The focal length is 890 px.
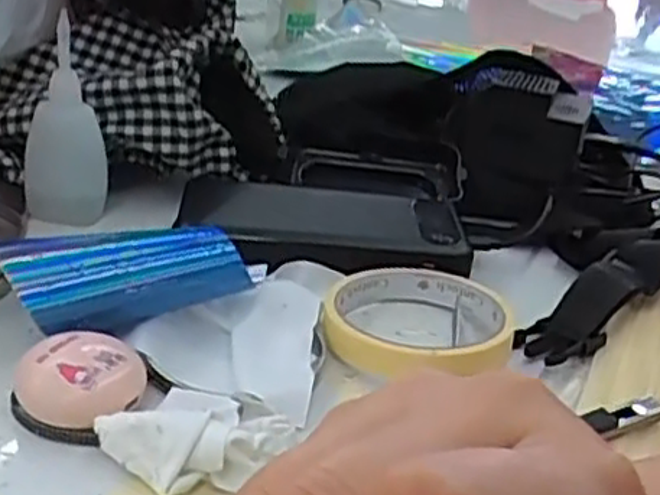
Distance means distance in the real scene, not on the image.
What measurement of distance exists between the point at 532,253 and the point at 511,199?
0.050 meters

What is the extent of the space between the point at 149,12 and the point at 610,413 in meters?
0.353

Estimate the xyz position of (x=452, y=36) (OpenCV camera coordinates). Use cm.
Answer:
(14.0, -24.1, 102.4)

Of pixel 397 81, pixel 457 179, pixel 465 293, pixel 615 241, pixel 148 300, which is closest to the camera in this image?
pixel 148 300

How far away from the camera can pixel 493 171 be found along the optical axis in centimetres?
58.3

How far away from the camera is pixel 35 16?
1.670 ft

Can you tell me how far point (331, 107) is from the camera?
22.43 inches

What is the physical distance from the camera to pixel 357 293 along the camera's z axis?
450 mm

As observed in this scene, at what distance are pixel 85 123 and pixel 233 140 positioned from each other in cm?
9.1

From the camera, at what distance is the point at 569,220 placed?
0.531 metres

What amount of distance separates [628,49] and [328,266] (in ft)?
2.618

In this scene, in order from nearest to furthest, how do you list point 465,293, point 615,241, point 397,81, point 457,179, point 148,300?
point 148,300 → point 465,293 → point 615,241 → point 457,179 → point 397,81

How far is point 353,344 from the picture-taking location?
0.395 m

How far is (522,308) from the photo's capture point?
520 mm

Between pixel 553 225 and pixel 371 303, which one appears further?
pixel 553 225

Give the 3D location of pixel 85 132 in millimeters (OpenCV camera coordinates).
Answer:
(-132, -62, 479)

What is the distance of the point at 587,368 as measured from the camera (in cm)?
42.0

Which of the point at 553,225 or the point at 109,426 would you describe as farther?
the point at 553,225

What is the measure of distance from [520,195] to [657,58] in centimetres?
76.7

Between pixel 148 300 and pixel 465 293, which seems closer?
pixel 148 300

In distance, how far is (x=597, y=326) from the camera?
17.08 inches

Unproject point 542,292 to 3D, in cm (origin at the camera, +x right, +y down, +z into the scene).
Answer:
(12.3, 2.6, 51.9)
